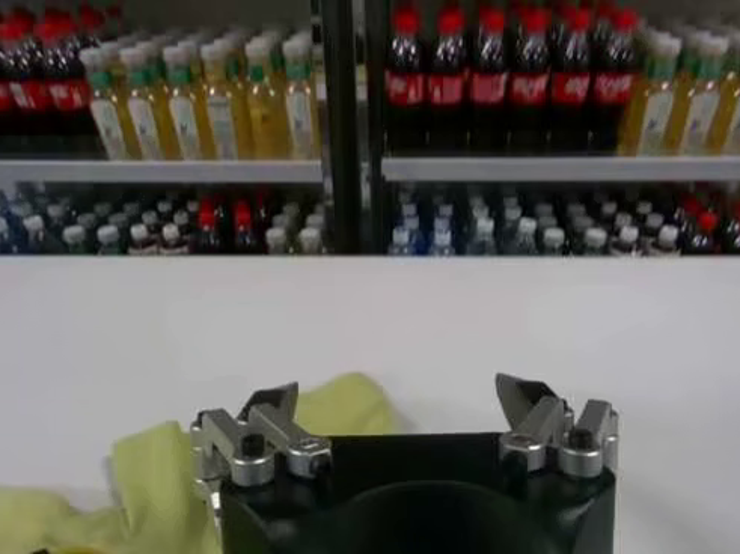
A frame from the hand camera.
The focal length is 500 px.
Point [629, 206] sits 1.06 meters from the camera.
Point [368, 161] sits 0.86 meters from the camera.
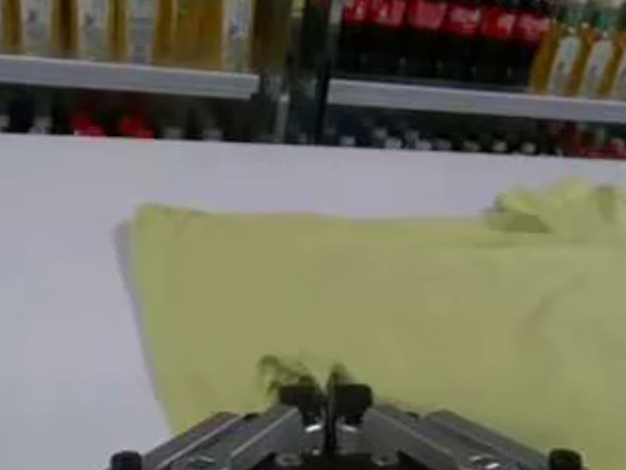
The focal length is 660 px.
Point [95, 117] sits 1.11 meters from the camera.
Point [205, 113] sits 1.24 meters from the camera.
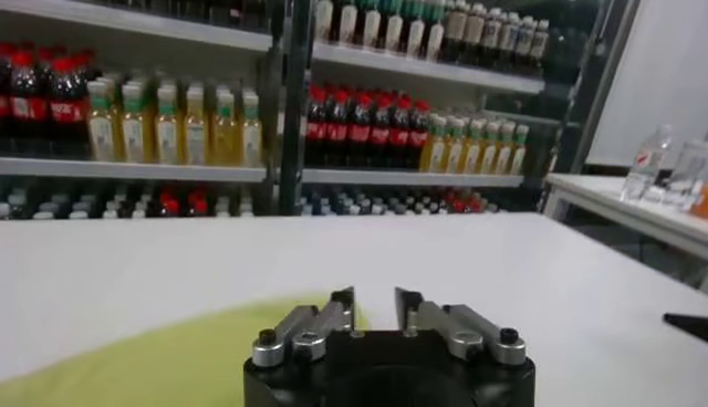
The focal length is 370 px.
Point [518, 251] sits 0.61 meters from the camera.
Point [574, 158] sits 2.32 meters from the camera.
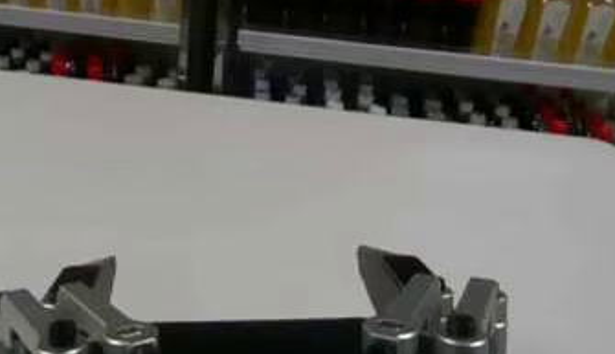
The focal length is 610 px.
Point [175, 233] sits 0.42 meters from the camera.
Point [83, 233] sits 0.41 meters from the camera.
